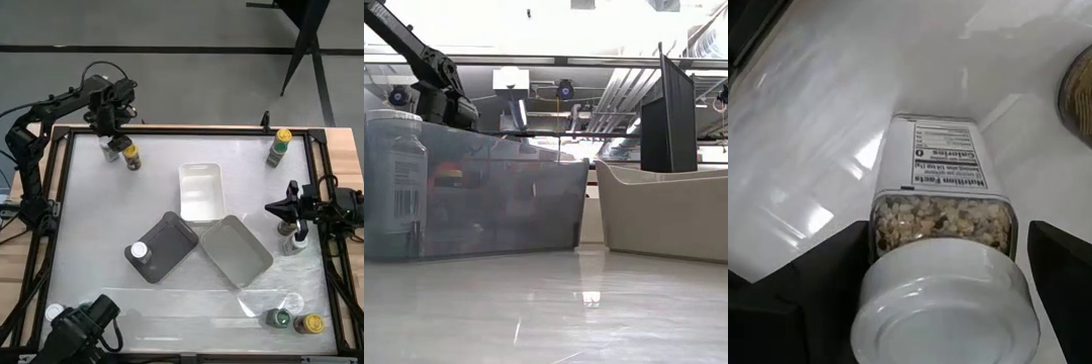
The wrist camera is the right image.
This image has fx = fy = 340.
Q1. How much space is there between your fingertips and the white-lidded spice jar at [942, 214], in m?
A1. It measures 0.030 m.

